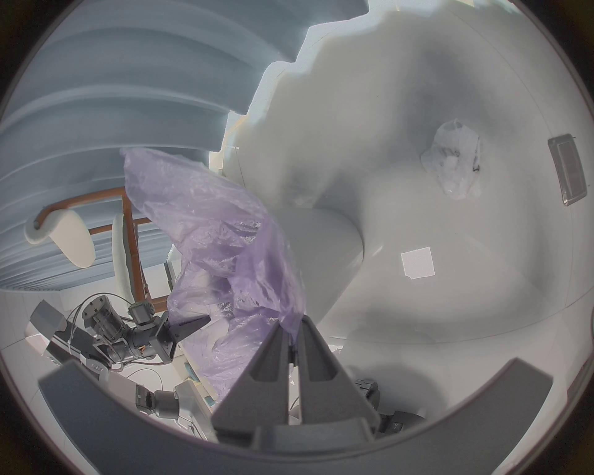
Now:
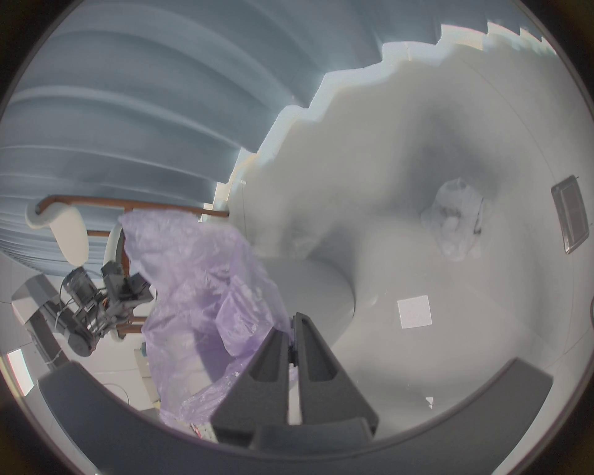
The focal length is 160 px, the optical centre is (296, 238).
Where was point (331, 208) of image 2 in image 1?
[331, 158]
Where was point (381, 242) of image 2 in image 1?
[384, 186]
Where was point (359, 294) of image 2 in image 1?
[366, 238]
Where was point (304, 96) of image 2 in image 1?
[290, 50]
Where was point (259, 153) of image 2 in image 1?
[249, 114]
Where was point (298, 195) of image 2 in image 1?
[296, 149]
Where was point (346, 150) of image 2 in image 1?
[341, 99]
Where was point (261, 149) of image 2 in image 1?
[250, 109]
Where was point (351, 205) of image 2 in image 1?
[351, 152]
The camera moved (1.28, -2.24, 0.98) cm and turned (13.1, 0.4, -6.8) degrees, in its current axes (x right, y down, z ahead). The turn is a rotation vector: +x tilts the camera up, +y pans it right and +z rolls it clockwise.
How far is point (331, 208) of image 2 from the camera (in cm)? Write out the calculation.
Same point in image 1: (331, 158)
Lens distortion: too large to triangulate
Depth by eye ≈ 34.8 cm
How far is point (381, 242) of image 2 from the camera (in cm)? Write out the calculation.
Same point in image 1: (384, 186)
Lens distortion: too large to triangulate
Depth by eye ≈ 27.4 cm
